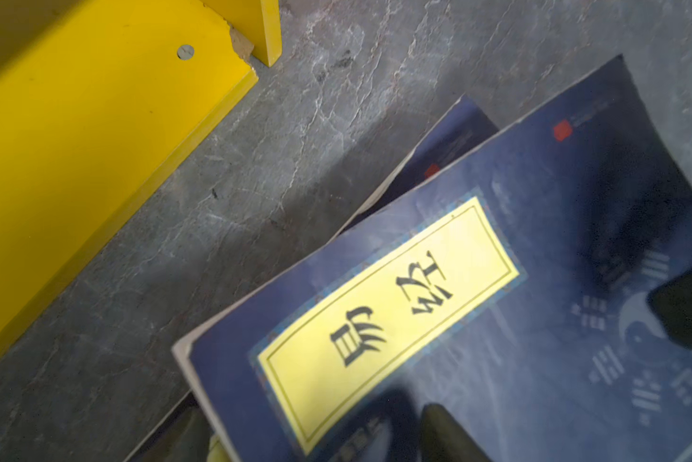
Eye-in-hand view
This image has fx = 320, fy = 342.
### State whether the yellow title label located at (355, 337) appears left or right of the gripper.
Easy: right.

### In its own camera frame, must the tool tip rise or drop to point straight at the yellow title label located at (355, 337)?
In the picture, up.

